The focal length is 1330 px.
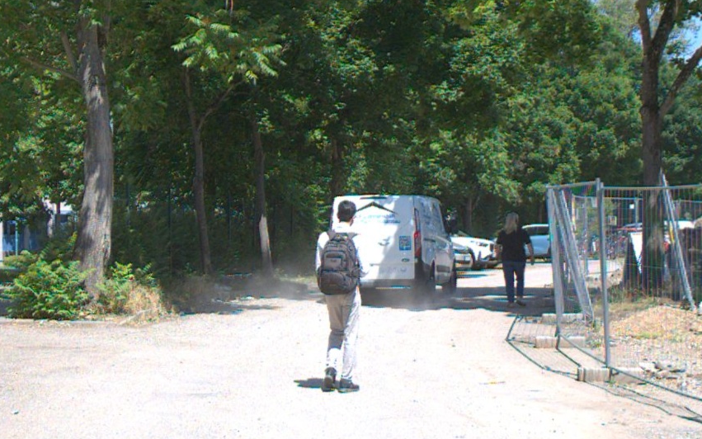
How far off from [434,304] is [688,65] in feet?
20.4

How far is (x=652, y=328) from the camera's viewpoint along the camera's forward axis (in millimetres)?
19495

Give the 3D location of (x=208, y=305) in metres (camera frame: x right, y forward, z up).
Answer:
(-2.65, 24.54, -1.52)

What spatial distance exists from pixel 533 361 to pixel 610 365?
189cm

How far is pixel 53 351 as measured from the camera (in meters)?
16.6

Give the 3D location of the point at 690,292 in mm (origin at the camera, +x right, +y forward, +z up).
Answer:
(5444, 21863, -1124)

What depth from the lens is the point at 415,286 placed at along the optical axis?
24860 millimetres

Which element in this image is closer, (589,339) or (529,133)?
(589,339)

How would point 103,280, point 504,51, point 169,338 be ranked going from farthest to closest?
point 504,51, point 103,280, point 169,338

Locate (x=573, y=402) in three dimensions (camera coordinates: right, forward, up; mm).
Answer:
(2005, 12213, -1575)

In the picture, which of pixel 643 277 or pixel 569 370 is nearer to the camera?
pixel 569 370

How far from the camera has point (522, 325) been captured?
66.2 feet

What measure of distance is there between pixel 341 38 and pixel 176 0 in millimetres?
9081

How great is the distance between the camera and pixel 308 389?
13.1 metres

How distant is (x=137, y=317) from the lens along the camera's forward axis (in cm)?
2065

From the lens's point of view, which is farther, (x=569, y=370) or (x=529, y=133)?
(x=529, y=133)

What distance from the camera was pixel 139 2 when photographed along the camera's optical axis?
24.5 m

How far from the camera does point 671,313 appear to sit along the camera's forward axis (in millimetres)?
19831

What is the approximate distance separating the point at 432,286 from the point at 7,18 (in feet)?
30.5

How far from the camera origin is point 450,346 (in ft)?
57.7

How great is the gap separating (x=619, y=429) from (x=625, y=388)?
105 inches

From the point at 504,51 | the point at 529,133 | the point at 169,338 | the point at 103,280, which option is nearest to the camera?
the point at 169,338

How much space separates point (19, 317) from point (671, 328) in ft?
32.4
